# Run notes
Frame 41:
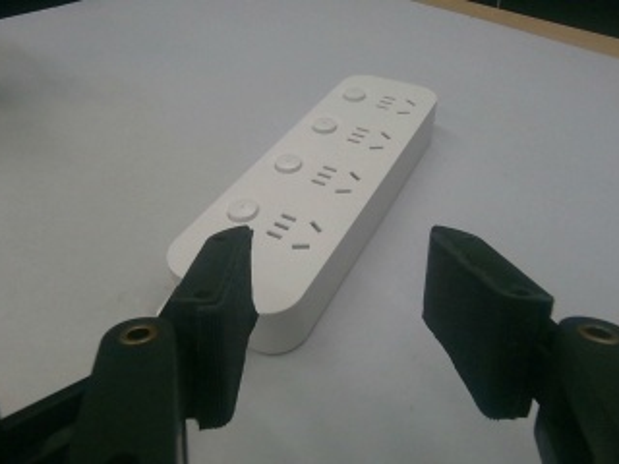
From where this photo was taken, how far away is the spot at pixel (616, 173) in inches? It's 10.7 in away.
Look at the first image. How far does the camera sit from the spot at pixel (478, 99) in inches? It's 13.2 in away.
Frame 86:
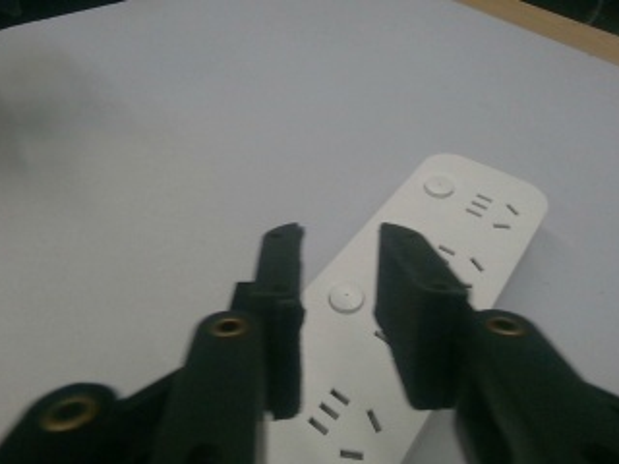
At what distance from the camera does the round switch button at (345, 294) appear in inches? The depth is 7.0 in.
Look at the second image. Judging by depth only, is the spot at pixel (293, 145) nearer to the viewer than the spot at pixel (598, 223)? no
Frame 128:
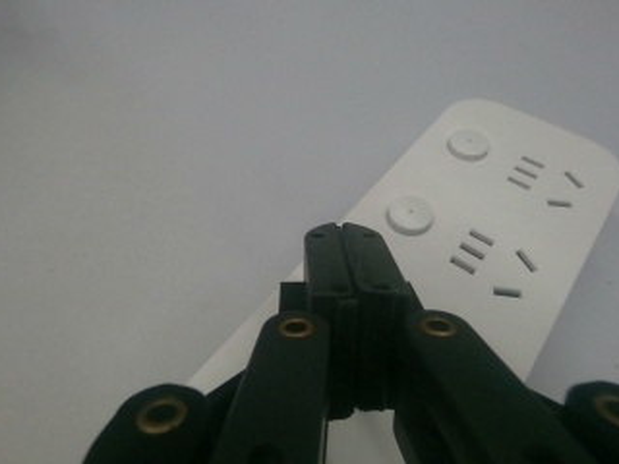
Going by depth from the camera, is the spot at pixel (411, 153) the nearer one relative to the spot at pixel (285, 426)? no
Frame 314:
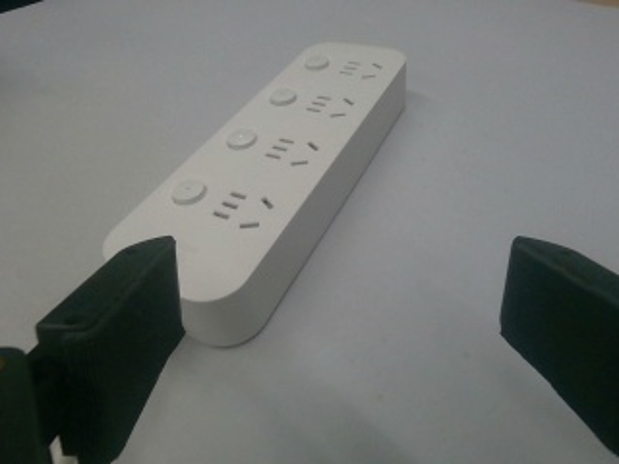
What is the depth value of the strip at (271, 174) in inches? The camera is 7.3 in from the strip at (271, 174).
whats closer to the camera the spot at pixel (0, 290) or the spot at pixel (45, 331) Pretty sure it's the spot at pixel (45, 331).
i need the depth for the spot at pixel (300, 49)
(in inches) 13.6 in from the camera.
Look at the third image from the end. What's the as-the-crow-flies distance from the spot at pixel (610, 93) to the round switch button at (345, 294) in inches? They're about 11.8 in apart.
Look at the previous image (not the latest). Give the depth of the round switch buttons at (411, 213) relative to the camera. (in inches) It's roughly 5.4 in from the lens.
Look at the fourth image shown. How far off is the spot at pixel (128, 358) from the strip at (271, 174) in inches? About 4.9 in, straight-line.
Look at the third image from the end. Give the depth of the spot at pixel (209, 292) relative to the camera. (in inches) The camera is 8.7 in from the spot at pixel (209, 292).
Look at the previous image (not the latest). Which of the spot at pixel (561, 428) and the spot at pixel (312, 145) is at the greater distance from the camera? The spot at pixel (312, 145) is more distant.
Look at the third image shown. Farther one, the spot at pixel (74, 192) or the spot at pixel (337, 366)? The farther one is the spot at pixel (74, 192).
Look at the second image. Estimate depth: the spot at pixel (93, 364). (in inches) Around 7.6 in.
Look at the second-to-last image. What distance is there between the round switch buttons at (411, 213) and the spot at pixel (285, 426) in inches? Looks like 3.8 in.
